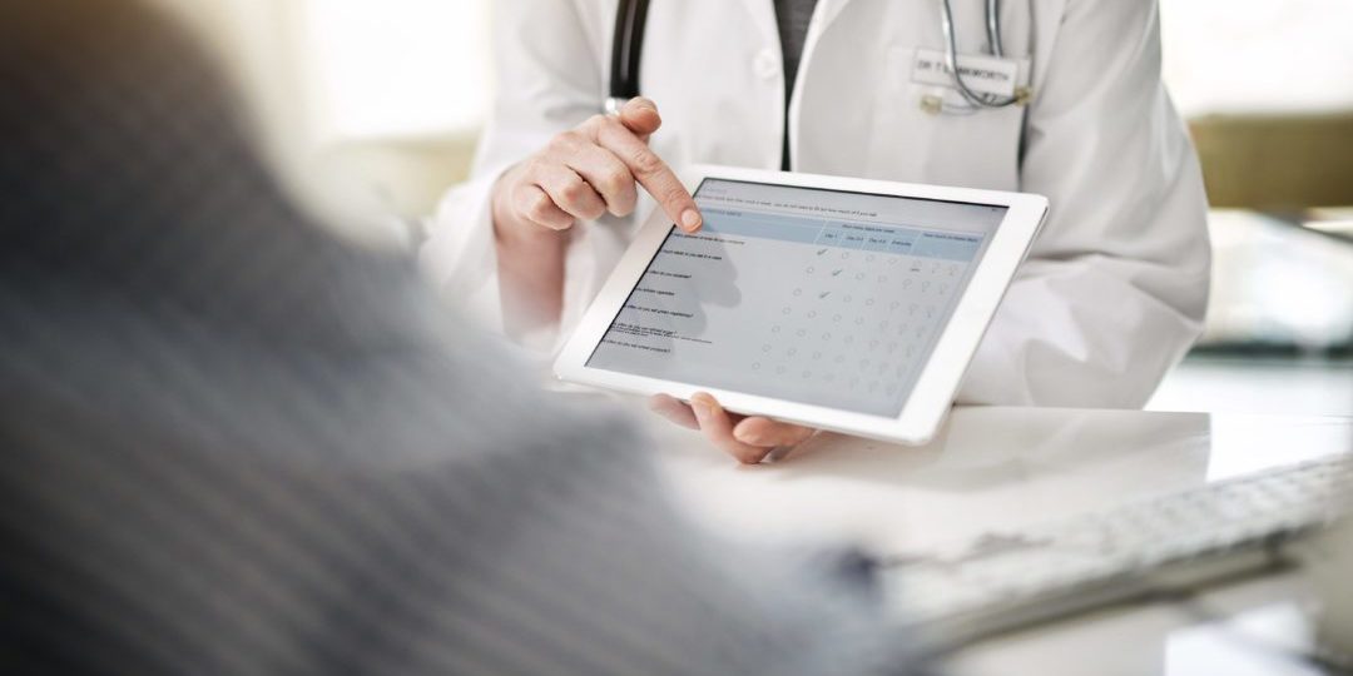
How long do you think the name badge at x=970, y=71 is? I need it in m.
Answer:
0.074
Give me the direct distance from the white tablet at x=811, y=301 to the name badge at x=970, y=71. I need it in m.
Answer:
0.324
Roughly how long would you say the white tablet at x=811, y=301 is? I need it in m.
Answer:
0.244
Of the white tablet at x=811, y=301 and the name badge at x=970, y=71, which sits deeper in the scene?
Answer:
name badge
